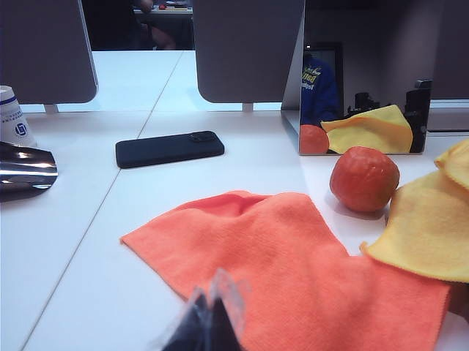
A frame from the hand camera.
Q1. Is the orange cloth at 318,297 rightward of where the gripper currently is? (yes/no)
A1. yes

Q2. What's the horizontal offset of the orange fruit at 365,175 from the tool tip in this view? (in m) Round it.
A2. Estimate: 0.14 metres to the right.

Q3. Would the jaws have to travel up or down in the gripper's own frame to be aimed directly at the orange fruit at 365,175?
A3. For pointing at the orange fruit at 365,175, the required vertical shift in gripper coordinates is down.

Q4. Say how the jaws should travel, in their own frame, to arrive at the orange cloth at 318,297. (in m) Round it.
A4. It's 0.06 metres to the right, 0.11 metres down and 0.10 metres forward.

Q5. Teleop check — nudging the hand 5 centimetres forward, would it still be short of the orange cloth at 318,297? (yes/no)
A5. yes

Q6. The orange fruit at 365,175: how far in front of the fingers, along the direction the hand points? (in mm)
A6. The orange fruit at 365,175 is 241 millimetres ahead.

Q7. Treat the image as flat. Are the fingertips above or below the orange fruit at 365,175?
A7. In the image, the fingertips are below the orange fruit at 365,175.

